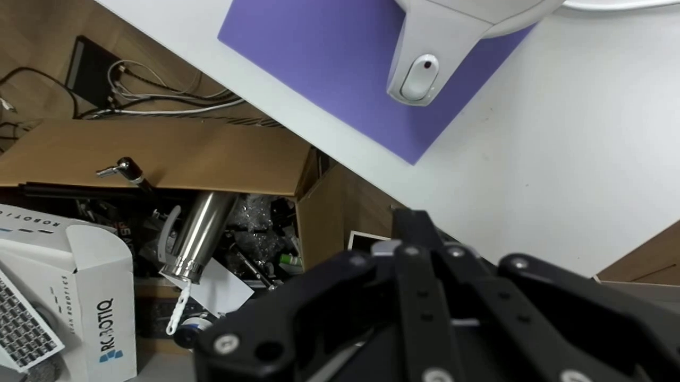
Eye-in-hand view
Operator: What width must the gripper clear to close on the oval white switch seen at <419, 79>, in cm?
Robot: about 1.6 centimeters
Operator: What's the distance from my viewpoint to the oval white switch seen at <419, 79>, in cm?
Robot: about 24.0 centimeters
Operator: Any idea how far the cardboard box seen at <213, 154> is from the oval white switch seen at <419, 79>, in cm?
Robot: about 74.7 centimeters
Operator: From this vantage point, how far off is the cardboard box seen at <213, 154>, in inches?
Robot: about 35.5 inches
